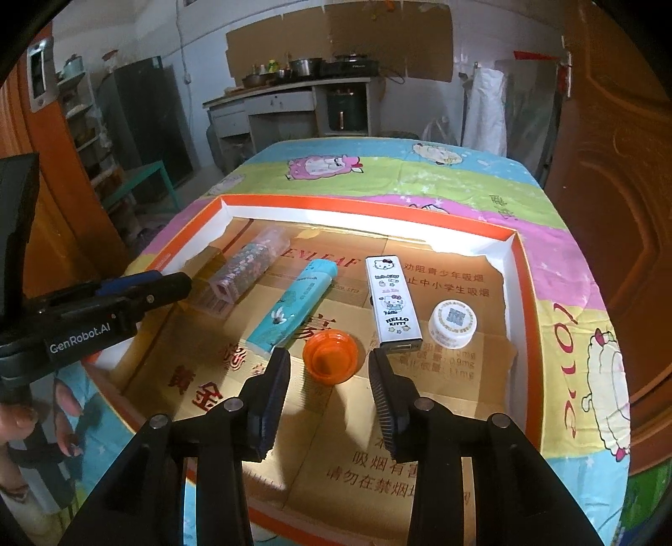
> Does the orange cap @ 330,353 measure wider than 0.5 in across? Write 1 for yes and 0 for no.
1
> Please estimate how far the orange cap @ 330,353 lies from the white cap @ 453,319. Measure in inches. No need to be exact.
3 in
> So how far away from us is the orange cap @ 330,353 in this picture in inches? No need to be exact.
6 in
